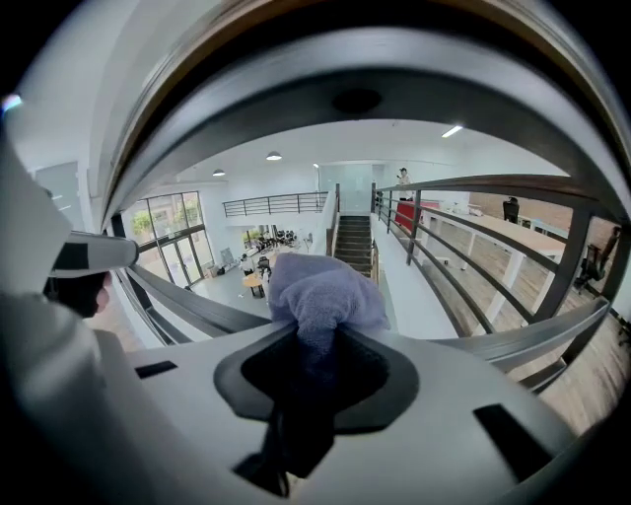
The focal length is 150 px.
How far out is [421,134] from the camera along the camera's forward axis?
404.6 centimetres

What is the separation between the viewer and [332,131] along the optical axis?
191.14 inches

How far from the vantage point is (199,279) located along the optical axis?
21.598ft

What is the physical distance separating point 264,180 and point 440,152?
7.647 meters

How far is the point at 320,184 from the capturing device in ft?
24.373

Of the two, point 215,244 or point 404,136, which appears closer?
point 404,136

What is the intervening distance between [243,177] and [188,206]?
10.176ft

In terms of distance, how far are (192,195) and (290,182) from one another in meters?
4.992

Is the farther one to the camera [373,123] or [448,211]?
[373,123]

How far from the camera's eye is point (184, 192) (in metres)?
5.502

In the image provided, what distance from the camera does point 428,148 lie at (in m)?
4.191

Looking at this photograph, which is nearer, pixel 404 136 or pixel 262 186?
pixel 404 136

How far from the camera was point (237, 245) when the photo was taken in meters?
8.723

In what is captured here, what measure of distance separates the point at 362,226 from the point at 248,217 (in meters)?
5.632

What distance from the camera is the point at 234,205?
736.0 centimetres

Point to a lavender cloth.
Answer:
(320, 291)

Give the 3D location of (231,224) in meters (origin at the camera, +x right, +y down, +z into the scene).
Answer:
(-4.770, -1.388, 7.703)

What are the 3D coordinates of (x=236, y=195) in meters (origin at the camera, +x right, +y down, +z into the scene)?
(-4.291, -2.870, 7.237)
